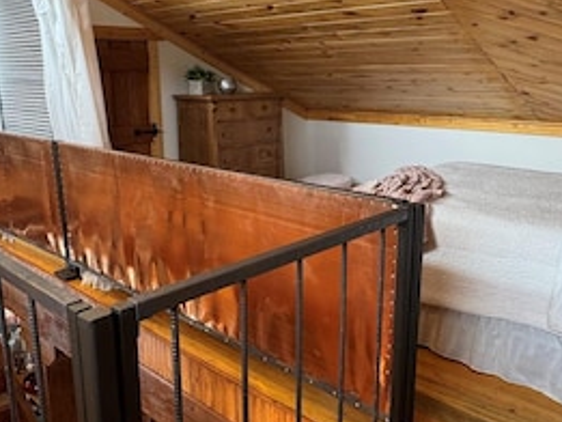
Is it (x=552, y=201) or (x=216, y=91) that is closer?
(x=552, y=201)

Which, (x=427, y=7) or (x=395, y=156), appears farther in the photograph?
(x=395, y=156)

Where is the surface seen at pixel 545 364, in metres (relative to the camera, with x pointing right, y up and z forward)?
(1.01, -0.59, 2.19)

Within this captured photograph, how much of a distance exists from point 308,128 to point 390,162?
0.89 meters

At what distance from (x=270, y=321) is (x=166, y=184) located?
77 centimetres

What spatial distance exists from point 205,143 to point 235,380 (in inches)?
104

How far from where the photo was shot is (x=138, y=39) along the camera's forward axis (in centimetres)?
446

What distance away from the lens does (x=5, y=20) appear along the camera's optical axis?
13.1 feet

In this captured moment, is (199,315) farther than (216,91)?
No

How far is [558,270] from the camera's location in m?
2.14

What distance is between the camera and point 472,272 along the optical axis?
2313 mm

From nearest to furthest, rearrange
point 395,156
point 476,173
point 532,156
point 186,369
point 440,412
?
point 440,412
point 186,369
point 476,173
point 532,156
point 395,156

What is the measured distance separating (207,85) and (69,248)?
2068 mm

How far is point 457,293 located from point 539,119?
203cm

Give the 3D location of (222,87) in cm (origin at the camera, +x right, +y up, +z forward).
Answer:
(-51, 106, 471)

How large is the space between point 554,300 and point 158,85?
3.53 metres

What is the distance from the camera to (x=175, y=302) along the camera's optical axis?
1017 mm

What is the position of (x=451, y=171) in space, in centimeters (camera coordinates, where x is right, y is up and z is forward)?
(100, 24, 335)

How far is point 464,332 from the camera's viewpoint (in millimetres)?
2389

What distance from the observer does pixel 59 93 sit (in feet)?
11.7

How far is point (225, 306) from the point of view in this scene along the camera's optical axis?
2.46 m

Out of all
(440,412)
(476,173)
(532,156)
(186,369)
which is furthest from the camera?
(532,156)

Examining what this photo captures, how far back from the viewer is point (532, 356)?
221 cm
